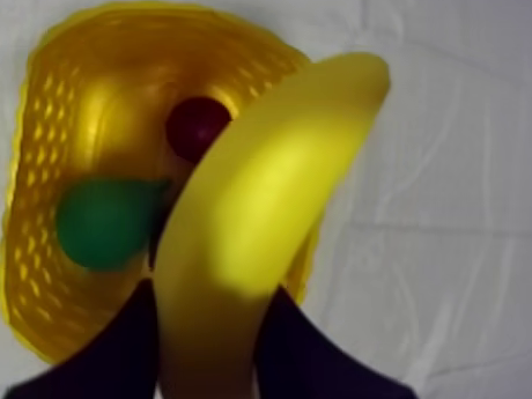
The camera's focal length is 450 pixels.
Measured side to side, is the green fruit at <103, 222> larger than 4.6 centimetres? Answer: Yep
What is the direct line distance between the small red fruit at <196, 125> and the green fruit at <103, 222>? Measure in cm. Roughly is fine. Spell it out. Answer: Nine centimetres
